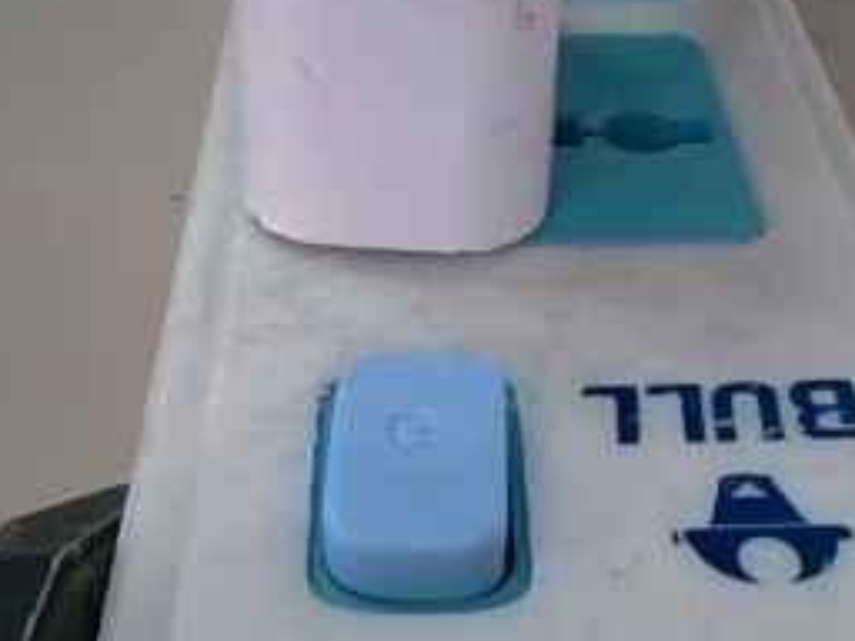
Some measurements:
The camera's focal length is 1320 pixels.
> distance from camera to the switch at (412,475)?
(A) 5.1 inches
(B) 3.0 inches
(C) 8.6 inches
(B) 3.0 inches
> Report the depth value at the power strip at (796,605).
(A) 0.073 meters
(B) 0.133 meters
(A) 0.073 meters
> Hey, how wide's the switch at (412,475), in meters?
0.011 meters
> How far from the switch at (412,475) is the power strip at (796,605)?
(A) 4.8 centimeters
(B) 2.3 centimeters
(B) 2.3 centimeters
